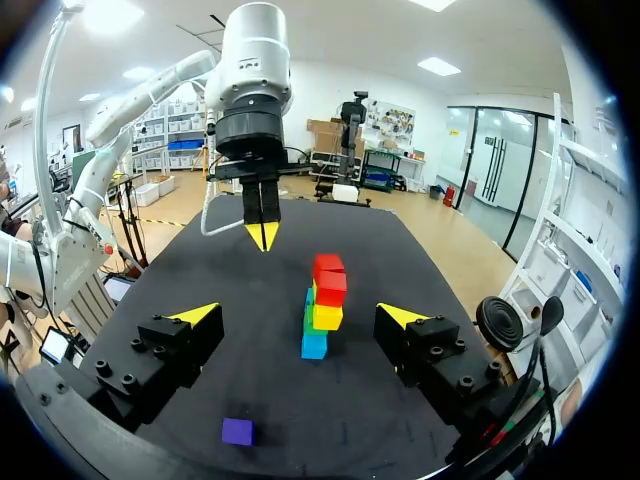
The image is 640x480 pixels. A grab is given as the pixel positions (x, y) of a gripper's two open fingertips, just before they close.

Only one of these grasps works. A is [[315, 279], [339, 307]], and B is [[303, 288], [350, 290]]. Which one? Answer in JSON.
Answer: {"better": "B", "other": "finger_hits_object"}

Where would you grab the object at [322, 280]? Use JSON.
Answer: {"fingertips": [[306, 291], [349, 293]]}

